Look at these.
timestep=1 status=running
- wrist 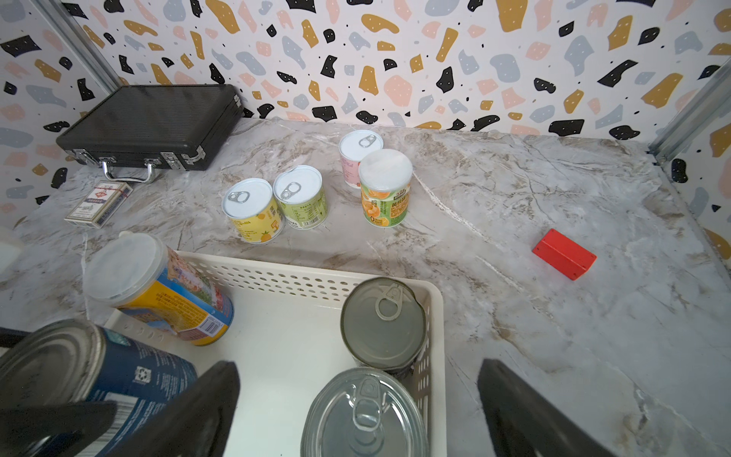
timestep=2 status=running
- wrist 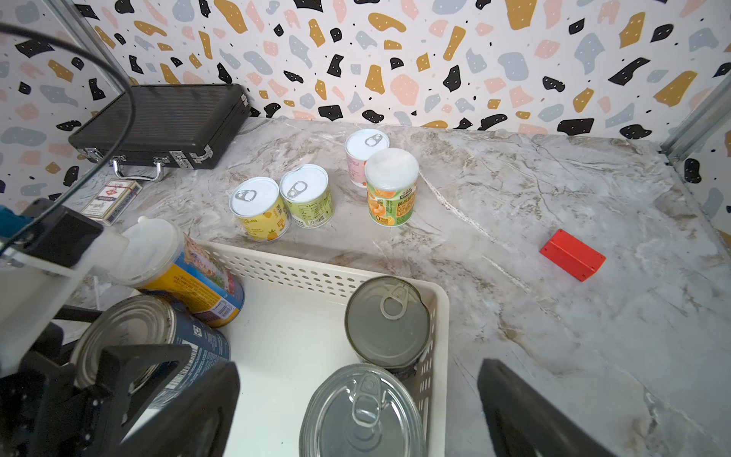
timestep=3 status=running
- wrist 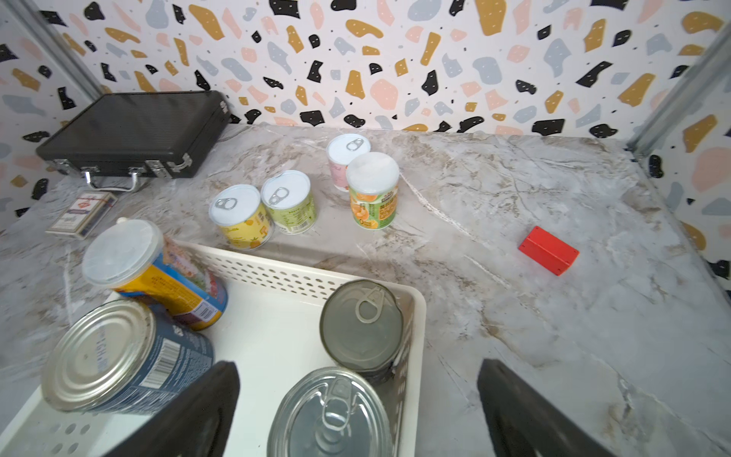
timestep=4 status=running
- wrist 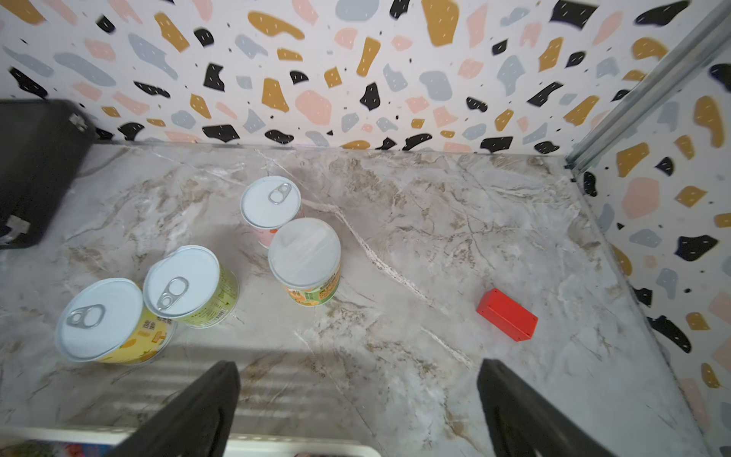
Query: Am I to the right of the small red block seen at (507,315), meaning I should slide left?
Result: no
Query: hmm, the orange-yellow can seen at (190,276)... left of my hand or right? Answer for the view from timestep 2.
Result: Left, as far as I can tell.
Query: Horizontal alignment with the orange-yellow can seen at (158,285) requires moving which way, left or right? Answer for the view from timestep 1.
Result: My answer: left.
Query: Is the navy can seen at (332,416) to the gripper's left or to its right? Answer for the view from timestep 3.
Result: I'd say left.
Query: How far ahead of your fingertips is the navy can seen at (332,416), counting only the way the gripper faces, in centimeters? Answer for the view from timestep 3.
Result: Roughly 5 cm.
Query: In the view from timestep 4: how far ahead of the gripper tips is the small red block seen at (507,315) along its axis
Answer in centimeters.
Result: About 17 cm along the axis.
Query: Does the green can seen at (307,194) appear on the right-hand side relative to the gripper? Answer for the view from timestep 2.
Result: no
